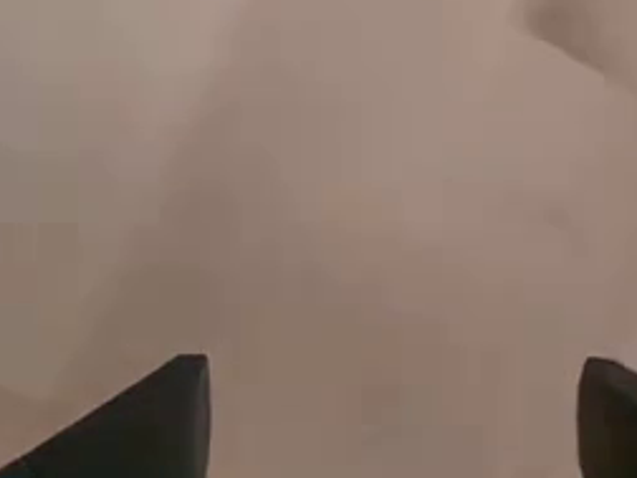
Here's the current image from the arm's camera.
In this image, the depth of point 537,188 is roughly 6 in.
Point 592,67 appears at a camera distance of 6 in.
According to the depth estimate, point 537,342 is 6 in from the camera.
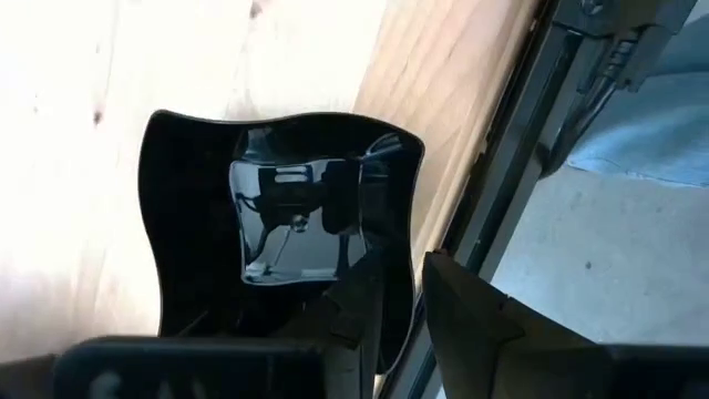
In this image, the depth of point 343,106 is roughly 6 in.
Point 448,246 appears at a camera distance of 6 in.
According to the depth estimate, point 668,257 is 41 in from the camera.
